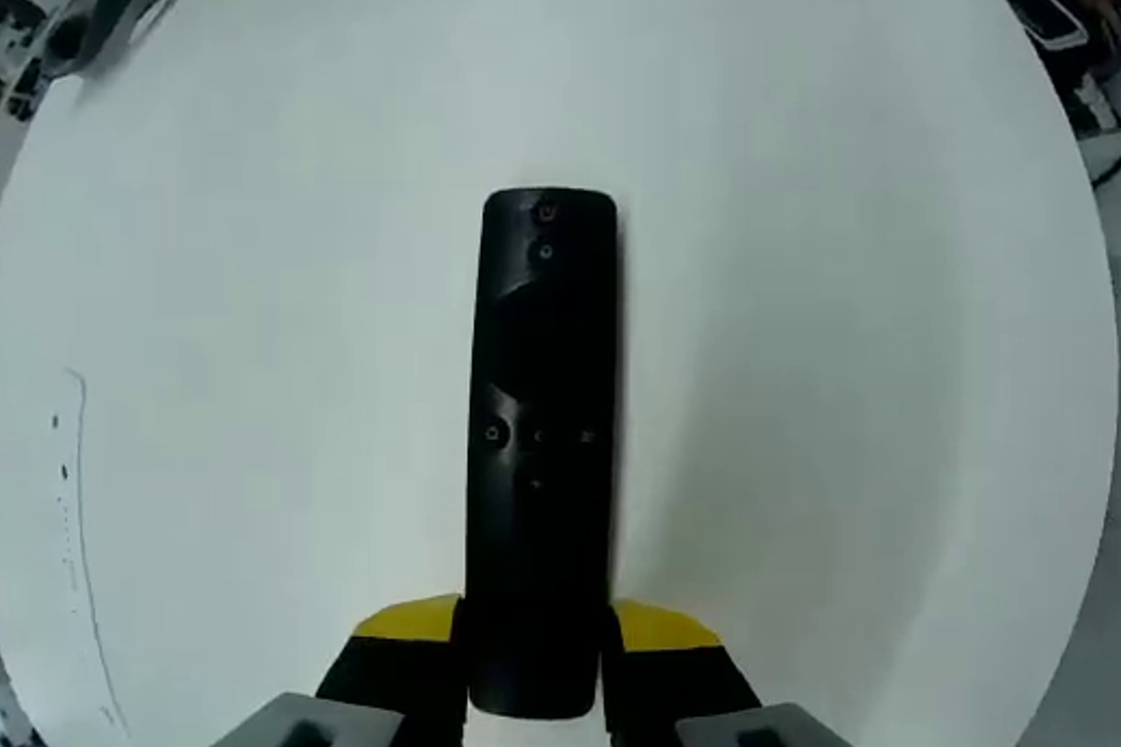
- gripper opening for the long black remote control near 533,622: 3 centimeters
- the long black remote control near 533,622 camera distance: 10 centimeters
